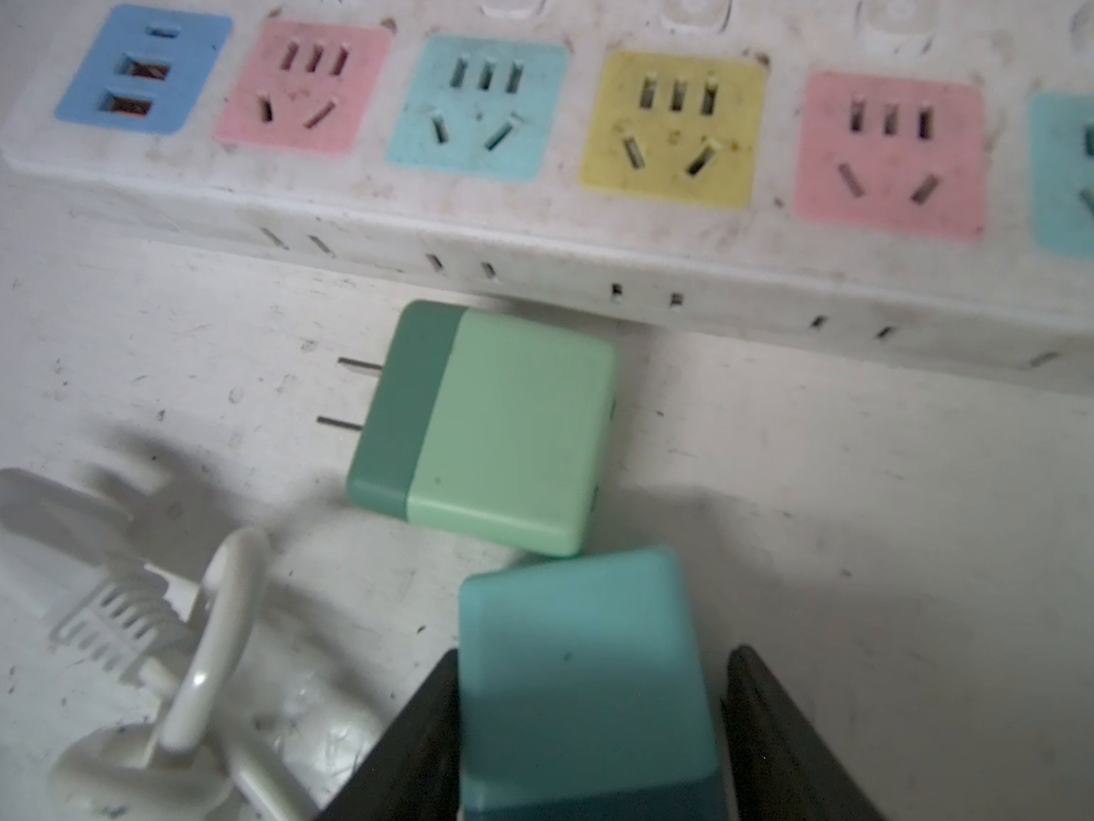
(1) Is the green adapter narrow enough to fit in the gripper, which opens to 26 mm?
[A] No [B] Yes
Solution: A
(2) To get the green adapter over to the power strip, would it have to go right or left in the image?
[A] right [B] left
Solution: A
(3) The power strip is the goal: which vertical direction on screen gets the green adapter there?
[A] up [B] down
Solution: A
